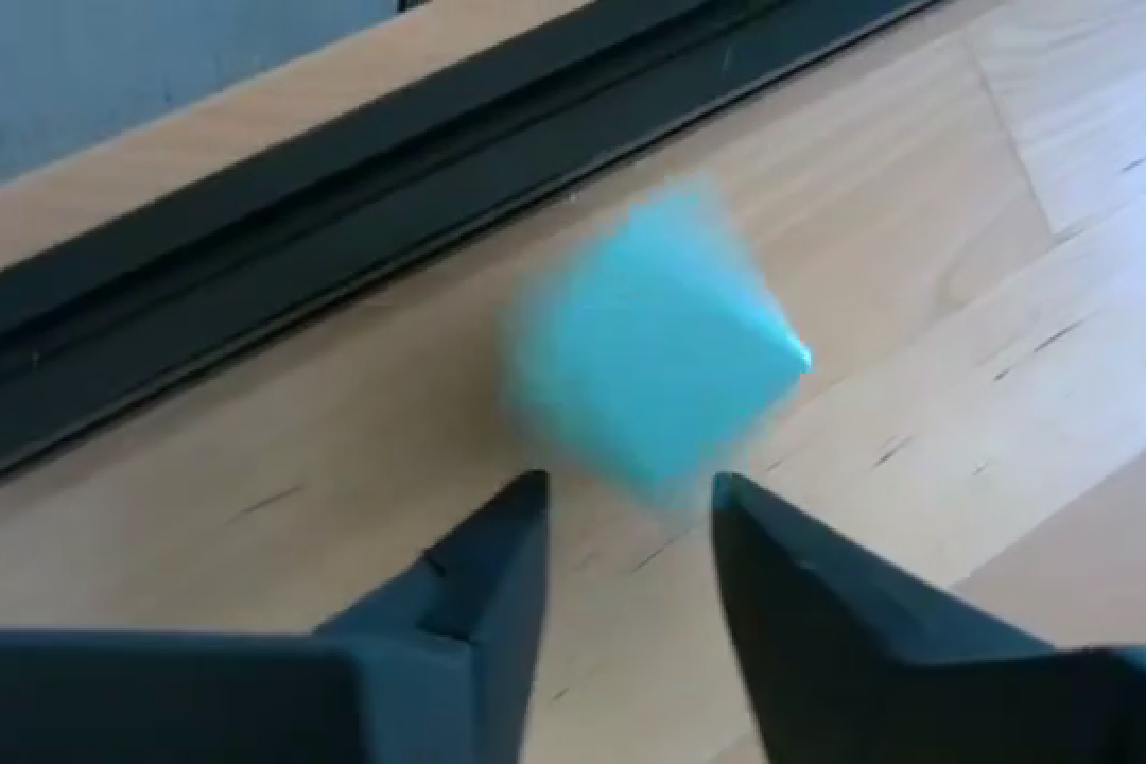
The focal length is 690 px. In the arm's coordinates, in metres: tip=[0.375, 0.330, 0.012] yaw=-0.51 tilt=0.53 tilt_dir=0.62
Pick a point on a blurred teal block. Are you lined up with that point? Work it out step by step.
Blurred teal block: at (658, 363)
Where the gripper would land: (620, 509)
Gap right in the picture ≈ -0.001 m
Gap up in the picture ≈ 0.021 m
Picture right, in the arm's axes = (cos(yaw), sin(yaw)) = (cos(-0.51), sin(-0.51)) = (0.873, -0.488)
Picture up, in the arm's axes = (-sin(yaw), cos(yaw)) = (0.488, 0.873)
Move = gap right * picture right + gap up * picture up = -0.001 * (0.873, -0.488) + 0.021 * (0.488, 0.873) = (0.009, 0.019) m
Target = tip + move = (0.375, 0.330) + (0.009, 0.019) = (0.384, 0.349) m
Length of the move = sqrt(0.009^2 + 0.019^2) = 0.021 m
Lined up (within 0.02 m)? 0.021 >= 0.02, so no
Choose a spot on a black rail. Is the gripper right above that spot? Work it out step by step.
Black rail: at (308, 234)
Where the gripper would land: (620, 509)
Gap right in the picture ≈ -0.050 m
Gap up in the picture ≈ 0.038 m
Picture right, in the arm's axes = (cos(yaw), sin(yaw)) = (cos(-0.51), sin(-0.51)) = (0.873, -0.488)
Picture up, in the arm's axes = (-sin(yaw), cos(yaw)) = (0.488, 0.873)
Move = gap right * picture right + gap up * picture up = -0.050 * (0.873, -0.488) + 0.038 * (0.488, 0.873) = (-0.025, 0.058) m
Target = tip + move = (0.375, 0.330) + (-0.025, 0.058) = (0.350, 0.388) m
Length of the move = sqrt((-0.025)^2 + 0.058^2) = 0.063 m
Lined up (within 0.02 m)? 0.063 >= 0.02, so no
